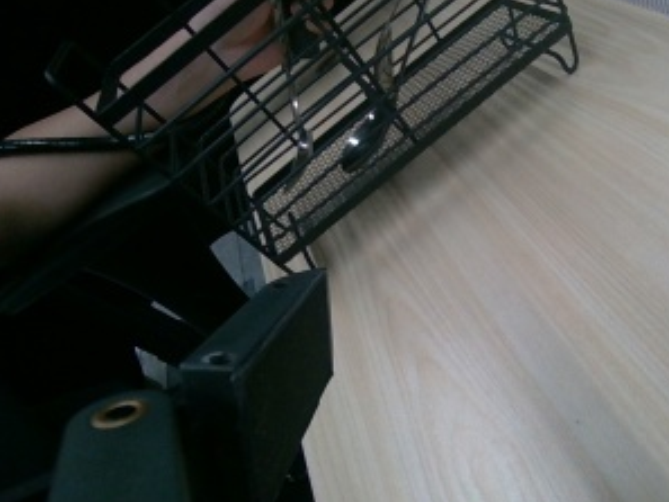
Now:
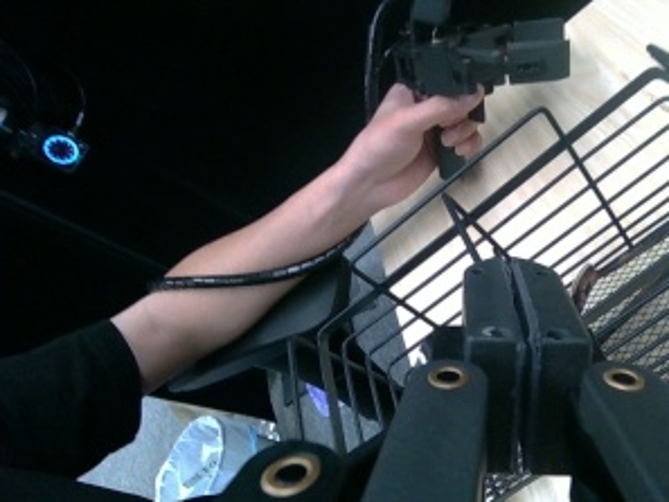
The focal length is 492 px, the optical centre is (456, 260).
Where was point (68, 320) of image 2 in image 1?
out of view
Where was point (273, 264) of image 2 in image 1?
hidden
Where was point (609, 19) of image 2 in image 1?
out of view
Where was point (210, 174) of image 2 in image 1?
hidden
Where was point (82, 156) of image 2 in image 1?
out of view
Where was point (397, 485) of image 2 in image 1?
on the gripper
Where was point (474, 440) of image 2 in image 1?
on the gripper
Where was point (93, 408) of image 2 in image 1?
out of view
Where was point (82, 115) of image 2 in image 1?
out of view
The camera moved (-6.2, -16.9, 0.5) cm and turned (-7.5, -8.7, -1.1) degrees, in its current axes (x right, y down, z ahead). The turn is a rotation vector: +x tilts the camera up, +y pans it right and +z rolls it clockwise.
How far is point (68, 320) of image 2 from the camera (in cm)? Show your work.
Same point in image 1: out of view, so can't triangulate
Estimated depth ≈ 106.0 cm
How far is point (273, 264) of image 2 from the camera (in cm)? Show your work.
Same point in image 1: hidden, so can't triangulate
Estimated depth ≈ 41.6 cm
